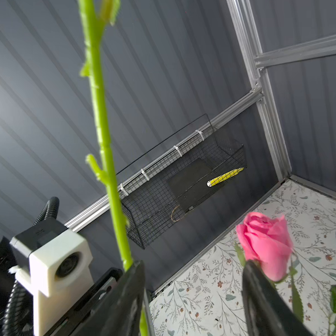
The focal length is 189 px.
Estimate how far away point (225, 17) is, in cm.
57.1
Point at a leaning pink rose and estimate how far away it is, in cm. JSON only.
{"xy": [265, 244], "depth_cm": 16.8}
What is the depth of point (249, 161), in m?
0.766
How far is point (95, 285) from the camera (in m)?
0.193
